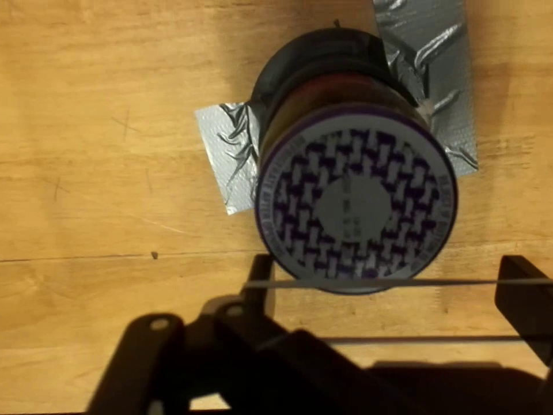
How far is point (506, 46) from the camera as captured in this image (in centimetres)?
23.2

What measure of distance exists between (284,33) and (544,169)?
18.2 cm

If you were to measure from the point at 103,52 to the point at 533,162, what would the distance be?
27.0 centimetres

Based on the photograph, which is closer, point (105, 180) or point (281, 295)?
point (105, 180)

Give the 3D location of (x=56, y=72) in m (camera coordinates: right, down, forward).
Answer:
(-0.130, -0.080, 0.262)

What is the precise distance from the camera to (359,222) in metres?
0.14

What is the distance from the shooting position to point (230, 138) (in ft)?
0.88

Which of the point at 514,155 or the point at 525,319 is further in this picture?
the point at 514,155

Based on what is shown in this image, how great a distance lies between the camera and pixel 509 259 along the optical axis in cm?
14.7

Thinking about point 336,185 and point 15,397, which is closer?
point 336,185

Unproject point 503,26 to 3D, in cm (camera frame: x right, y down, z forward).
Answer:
(12.7, -10.1, 22.8)

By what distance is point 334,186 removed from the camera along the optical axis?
0.13 metres

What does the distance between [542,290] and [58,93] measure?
0.898 feet

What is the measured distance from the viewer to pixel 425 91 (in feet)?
0.80

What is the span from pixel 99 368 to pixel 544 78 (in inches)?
15.19

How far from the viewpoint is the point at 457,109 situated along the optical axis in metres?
0.25

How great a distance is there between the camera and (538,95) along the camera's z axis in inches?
9.47

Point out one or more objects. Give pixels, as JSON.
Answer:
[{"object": "rubber band", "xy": [404, 282]}]
